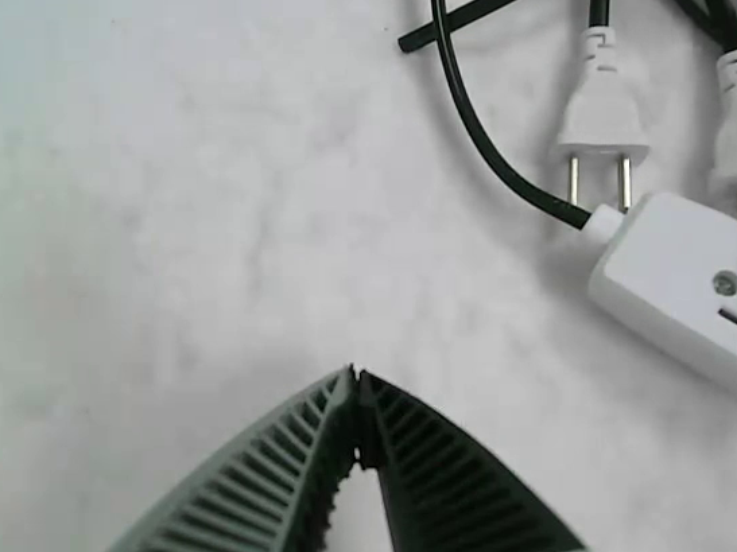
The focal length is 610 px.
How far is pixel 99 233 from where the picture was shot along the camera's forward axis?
0.522 ft

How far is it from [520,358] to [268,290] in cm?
6.1

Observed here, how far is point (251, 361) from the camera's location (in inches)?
5.77

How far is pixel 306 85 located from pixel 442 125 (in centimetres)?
3.7

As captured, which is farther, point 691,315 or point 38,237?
point 38,237

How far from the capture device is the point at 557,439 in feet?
0.438

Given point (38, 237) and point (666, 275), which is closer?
point (666, 275)

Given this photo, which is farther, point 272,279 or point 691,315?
point 272,279

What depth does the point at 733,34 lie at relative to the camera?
144mm

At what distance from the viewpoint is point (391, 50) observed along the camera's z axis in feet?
0.512

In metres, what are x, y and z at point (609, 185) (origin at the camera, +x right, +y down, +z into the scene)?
(0.056, -0.021, 0.142)

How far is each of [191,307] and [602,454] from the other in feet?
0.329

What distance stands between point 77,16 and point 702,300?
6.88 inches

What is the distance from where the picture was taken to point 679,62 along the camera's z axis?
0.145m

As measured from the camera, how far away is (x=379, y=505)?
134 mm

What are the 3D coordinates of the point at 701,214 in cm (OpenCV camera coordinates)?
(6.9, -1.3, 12.6)

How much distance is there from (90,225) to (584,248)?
4.83 inches

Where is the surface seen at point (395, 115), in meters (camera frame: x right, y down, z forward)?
(0.007, -0.040, 0.153)

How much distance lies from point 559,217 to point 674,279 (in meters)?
0.027

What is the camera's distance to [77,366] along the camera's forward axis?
0.502 feet

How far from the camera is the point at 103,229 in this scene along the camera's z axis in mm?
159
